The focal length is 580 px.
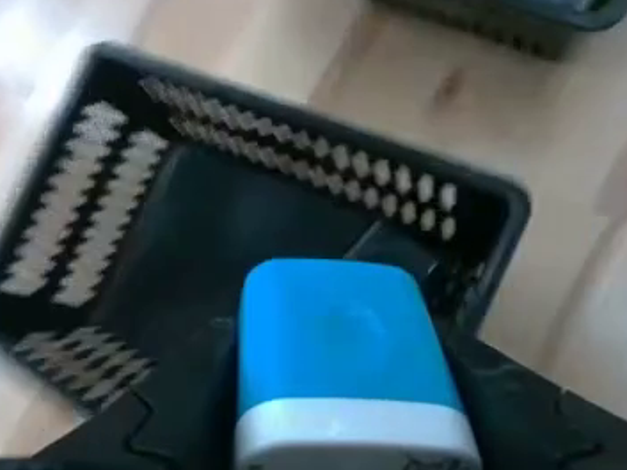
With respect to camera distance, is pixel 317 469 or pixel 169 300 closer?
pixel 317 469

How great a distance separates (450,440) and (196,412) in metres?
0.030

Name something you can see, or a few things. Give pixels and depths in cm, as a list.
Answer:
- black perforated basket [235, 222]: 27.0 cm
- small blue-and-white plug block [352, 383]: 7.3 cm

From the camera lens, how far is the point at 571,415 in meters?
0.069

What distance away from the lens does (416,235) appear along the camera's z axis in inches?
9.43

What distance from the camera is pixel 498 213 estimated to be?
192mm

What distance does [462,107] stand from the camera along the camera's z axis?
26.3cm

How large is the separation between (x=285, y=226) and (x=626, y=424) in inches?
7.99

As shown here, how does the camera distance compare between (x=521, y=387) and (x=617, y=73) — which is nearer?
(x=521, y=387)

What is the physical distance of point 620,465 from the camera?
0.058 m

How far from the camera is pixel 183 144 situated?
285 millimetres

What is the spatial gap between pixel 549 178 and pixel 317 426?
210mm

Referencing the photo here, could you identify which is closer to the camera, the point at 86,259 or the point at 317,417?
the point at 317,417

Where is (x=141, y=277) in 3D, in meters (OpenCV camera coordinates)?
(-0.084, 0.021, 0.274)

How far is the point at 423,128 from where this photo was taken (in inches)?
10.45

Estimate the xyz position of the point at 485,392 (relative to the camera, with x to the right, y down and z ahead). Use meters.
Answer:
(0.022, 0.021, 0.076)

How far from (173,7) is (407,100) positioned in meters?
0.152

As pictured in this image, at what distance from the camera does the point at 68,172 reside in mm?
242
